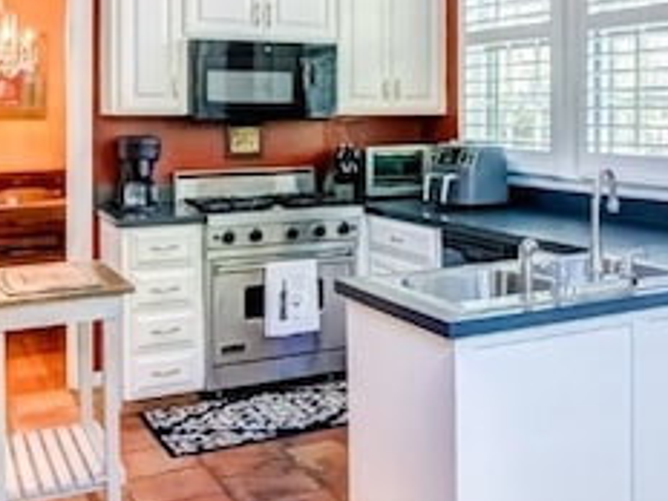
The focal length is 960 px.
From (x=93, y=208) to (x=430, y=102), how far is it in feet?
5.85

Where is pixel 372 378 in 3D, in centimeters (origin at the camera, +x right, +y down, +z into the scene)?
(11, 31, 245)

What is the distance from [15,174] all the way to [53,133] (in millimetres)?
394

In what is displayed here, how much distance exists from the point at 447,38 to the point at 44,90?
351 cm

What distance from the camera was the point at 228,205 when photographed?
4745 mm

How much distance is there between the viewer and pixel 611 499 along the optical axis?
2.31m

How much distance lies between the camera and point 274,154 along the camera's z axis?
17.1ft

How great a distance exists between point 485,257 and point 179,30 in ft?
6.46

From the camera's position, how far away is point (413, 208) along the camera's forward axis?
4507 millimetres

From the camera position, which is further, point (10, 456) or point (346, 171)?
point (346, 171)

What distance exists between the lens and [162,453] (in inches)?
158

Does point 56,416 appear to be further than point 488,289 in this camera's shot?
Yes

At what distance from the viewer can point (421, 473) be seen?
227 cm

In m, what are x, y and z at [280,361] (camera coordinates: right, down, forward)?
(-0.23, 0.51, 4.79)

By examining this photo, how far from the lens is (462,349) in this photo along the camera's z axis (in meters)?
2.08

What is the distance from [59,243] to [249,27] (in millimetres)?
2297

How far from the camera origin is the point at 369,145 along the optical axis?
5389 millimetres

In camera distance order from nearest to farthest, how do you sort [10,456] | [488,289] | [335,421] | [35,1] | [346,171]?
[488,289] < [10,456] < [335,421] < [346,171] < [35,1]

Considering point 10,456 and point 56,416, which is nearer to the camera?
point 10,456

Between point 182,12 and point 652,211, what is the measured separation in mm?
2420

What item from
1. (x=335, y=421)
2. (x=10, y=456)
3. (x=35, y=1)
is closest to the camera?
(x=10, y=456)

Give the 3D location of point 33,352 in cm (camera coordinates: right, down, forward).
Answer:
(-162, 54, 582)

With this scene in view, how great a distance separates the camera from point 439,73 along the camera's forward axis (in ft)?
17.1
